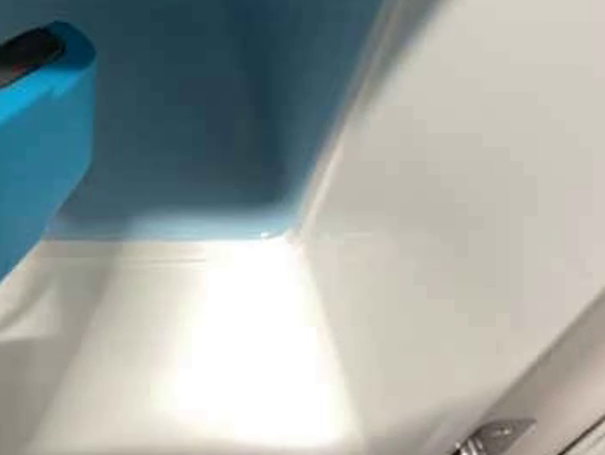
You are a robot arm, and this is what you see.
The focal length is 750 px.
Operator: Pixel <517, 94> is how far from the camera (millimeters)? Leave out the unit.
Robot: 131
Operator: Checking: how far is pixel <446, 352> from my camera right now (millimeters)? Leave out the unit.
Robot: 154
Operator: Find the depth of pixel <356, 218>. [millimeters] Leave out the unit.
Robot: 189
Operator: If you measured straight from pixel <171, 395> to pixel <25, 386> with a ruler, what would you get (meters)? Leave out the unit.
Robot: 0.036
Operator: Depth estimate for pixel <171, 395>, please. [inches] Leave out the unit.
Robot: 7.4
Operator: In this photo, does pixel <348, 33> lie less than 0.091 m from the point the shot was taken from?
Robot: No
